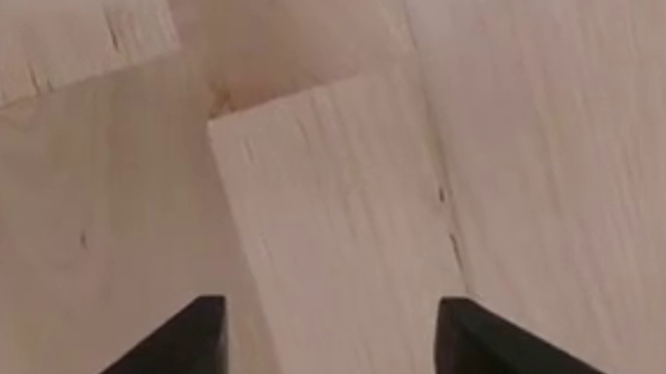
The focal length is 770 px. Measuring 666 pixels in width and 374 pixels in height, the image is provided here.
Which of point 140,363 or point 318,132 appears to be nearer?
point 140,363

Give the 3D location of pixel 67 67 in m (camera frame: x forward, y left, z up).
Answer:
(0.153, 0.055, 0.025)

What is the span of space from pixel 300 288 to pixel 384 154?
0.04 metres

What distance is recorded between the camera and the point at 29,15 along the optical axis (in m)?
0.15

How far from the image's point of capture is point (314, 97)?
0.16 metres

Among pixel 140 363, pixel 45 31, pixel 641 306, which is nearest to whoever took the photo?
pixel 140 363

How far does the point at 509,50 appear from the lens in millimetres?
166

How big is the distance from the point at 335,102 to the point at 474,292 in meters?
0.06

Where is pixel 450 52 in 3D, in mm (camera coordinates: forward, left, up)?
(164, -24, 28)

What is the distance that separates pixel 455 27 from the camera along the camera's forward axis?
0.16 meters

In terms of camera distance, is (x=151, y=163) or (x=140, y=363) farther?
(x=151, y=163)

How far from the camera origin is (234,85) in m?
0.16

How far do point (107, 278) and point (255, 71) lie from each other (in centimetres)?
5.5

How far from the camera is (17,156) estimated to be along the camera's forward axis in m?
0.15

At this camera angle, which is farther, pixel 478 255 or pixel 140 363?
pixel 478 255

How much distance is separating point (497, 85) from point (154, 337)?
0.10 metres

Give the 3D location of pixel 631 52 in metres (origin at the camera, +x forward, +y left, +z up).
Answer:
(0.171, -0.064, 0.029)

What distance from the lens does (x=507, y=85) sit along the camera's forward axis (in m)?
0.17

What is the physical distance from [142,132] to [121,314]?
0.134ft

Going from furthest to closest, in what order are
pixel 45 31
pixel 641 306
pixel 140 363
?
pixel 641 306, pixel 45 31, pixel 140 363

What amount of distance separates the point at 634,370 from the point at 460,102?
0.08 m

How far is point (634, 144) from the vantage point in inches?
6.90

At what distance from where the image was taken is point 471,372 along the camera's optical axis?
92 mm
